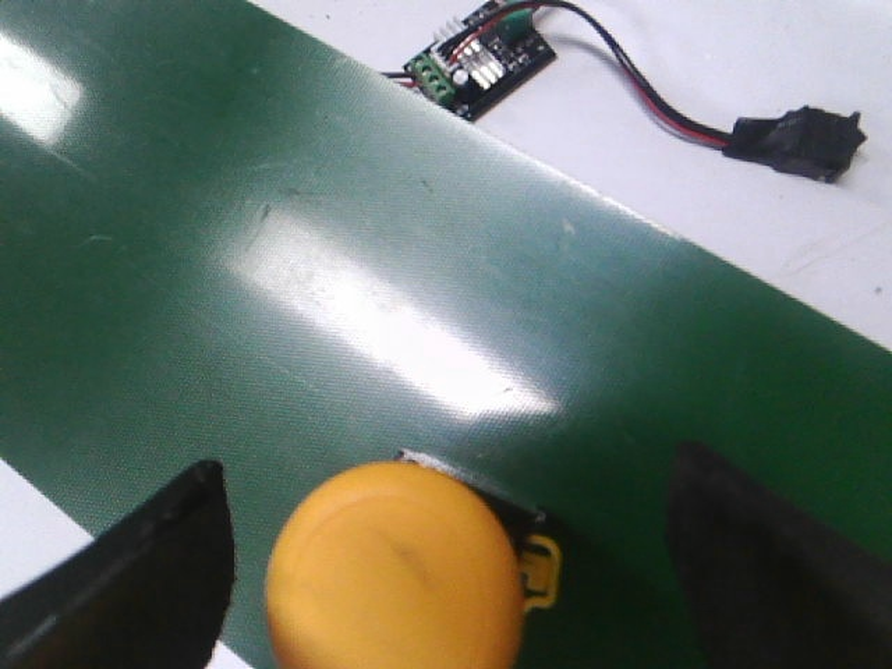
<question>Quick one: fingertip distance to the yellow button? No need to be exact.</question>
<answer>2 centimeters</answer>
